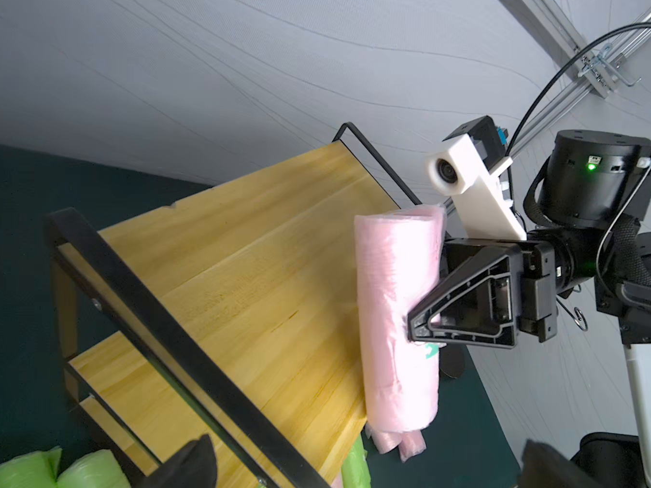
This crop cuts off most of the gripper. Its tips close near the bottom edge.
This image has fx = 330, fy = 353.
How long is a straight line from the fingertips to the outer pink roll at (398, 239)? about 13.2 cm
